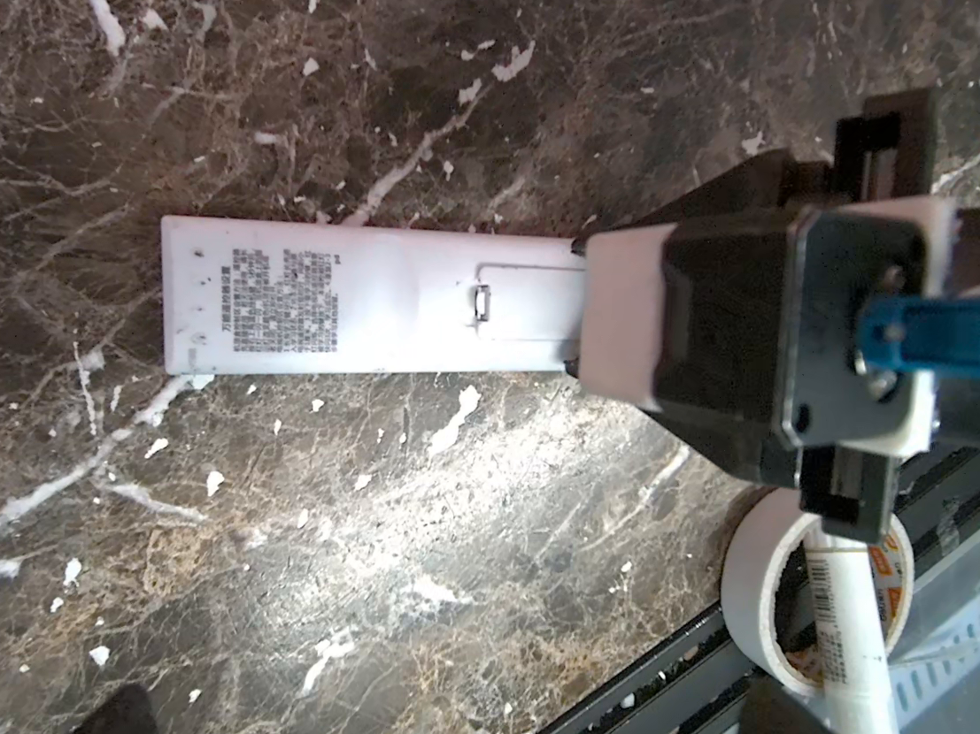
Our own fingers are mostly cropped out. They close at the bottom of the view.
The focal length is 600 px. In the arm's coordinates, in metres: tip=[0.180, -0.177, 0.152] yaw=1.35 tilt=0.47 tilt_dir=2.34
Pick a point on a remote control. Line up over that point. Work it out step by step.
Remote control: pixel (345, 308)
Going straight down, the gripper lands at: (333, 486)
Offset right in the picture ≈ 0.003 m
Offset up in the picture ≈ 0.064 m
Picture right, in the arm's axes = (cos(yaw), sin(yaw)) = (cos(1.35), sin(1.35)) = (0.219, 0.976)
Picture up, in the arm's axes = (-sin(yaw), cos(yaw)) = (-0.976, 0.219)
Move = offset right · picture right + offset up · picture up = 0.003 · (0.219, 0.976) + 0.064 · (-0.976, 0.219) = (-0.062, 0.017) m
Goal = tip + move = (0.180, -0.177) + (-0.062, 0.017) = (0.118, -0.160) m
Length of the move = √((-0.062)² + 0.017²) = 0.064 m
Already lined up (within 0.02 m)? 0.064 ≥ 0.02, so no
